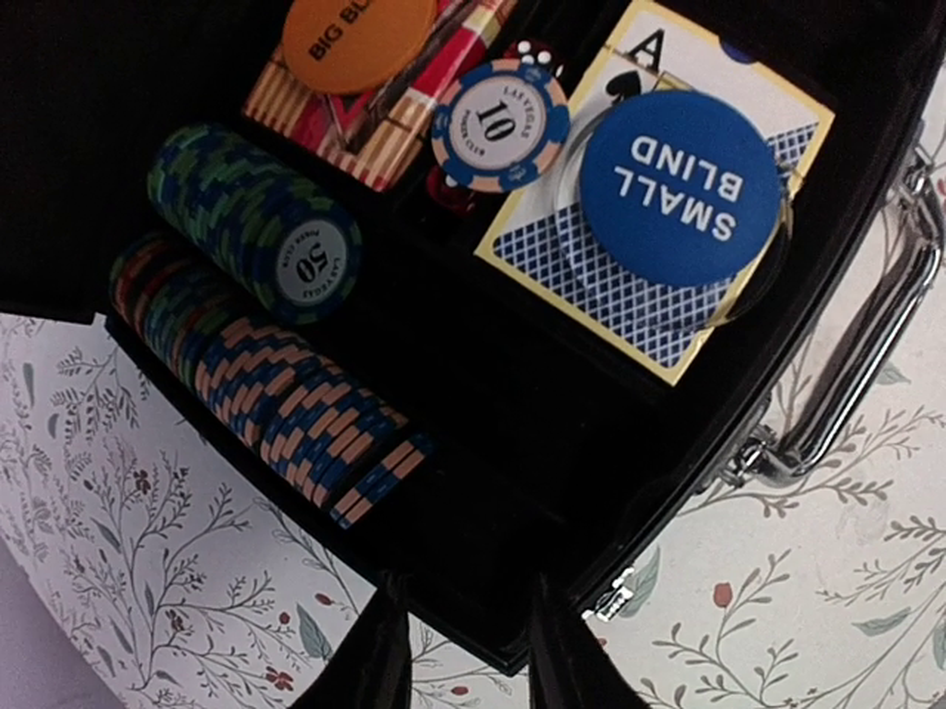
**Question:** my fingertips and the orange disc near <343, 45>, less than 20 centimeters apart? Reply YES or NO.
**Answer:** YES.

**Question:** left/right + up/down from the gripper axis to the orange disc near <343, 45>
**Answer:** Left 36 millimeters, up 111 millimeters.

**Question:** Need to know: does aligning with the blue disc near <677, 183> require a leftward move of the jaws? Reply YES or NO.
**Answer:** NO.

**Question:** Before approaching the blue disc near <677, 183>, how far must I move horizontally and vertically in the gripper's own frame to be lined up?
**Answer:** Right 47 millimeters, up 76 millimeters.

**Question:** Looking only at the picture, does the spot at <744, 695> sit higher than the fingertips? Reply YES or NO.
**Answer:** NO.

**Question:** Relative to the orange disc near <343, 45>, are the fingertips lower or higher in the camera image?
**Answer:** Lower.

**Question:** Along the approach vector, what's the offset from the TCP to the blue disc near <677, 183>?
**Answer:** 48 millimeters.

